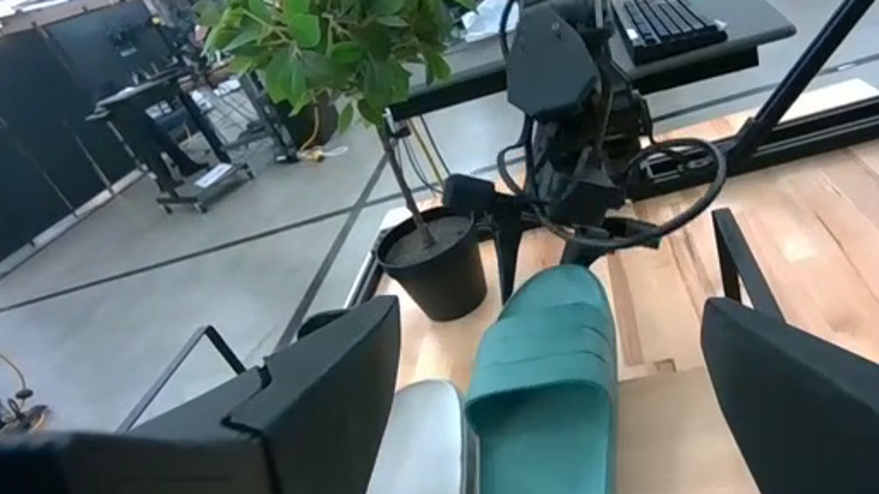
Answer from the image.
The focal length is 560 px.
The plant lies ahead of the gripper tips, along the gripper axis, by 39.7 cm.
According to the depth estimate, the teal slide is 39.1 cm from the camera.
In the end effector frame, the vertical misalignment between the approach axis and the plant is 5.9 cm up.
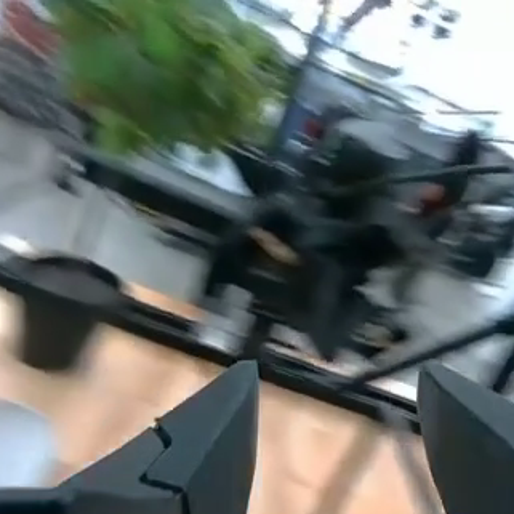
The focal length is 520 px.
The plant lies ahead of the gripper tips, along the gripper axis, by 39.4 cm.
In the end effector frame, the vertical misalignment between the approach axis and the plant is 8.8 cm up.
